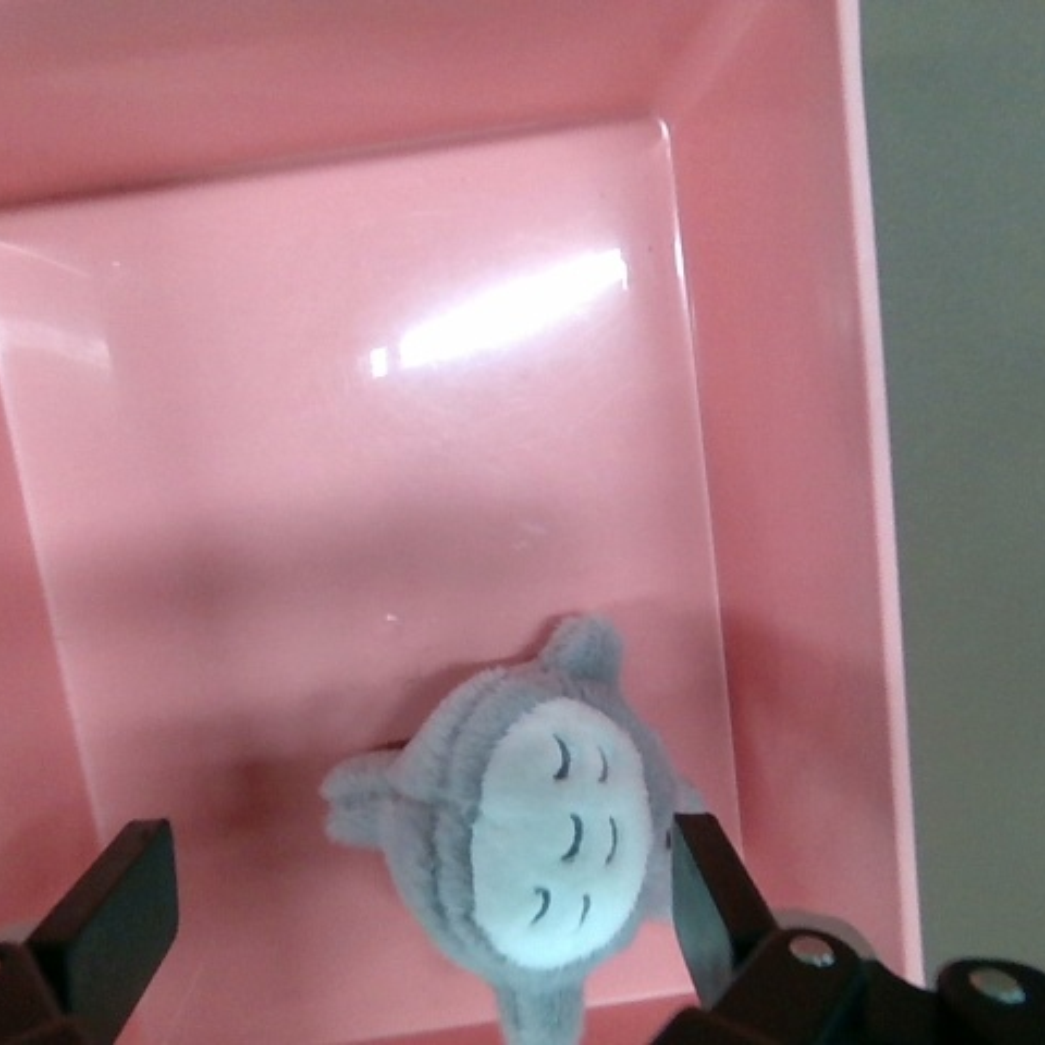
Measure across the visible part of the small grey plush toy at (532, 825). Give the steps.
Actual span ≈ 8.2 cm
Edges: (449, 698), (616, 953)
Span in pixels = √((616 - 449)² + (953 - 698)²) = 305 px
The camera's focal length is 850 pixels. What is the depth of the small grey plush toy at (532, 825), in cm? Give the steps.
Distance = focal length × actual span / span in pixels = 850 × 8.2 / 305 = 22.9 cm
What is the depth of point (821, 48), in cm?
17.0
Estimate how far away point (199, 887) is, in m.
0.290
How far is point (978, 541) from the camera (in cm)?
27.7
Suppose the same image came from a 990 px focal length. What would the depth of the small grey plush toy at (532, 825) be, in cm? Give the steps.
Distance = focal length × actual span / span in pixels = 990 × 8.2 / 305 = 26.6 cm
